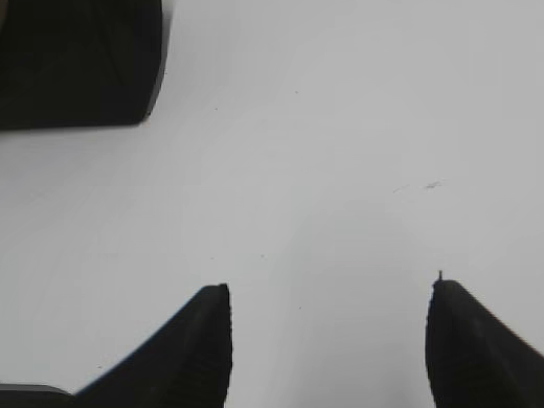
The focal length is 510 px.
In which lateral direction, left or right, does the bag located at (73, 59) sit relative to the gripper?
left
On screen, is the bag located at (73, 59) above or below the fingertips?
above
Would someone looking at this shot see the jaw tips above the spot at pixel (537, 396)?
yes
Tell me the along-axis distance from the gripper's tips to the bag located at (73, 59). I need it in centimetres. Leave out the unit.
30.4
